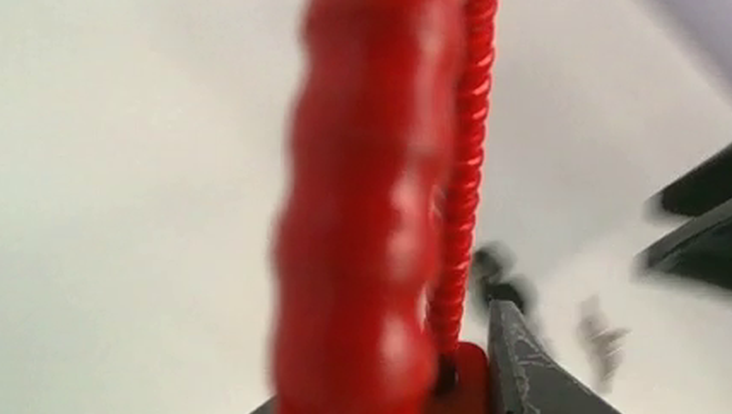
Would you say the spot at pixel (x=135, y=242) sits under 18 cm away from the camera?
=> no
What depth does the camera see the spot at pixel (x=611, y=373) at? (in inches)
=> 16.5
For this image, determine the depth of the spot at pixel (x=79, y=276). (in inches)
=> 12.7
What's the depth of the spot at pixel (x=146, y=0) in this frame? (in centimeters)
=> 43.3
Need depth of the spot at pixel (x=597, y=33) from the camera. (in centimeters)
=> 65.5
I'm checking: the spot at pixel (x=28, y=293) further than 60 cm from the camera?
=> no
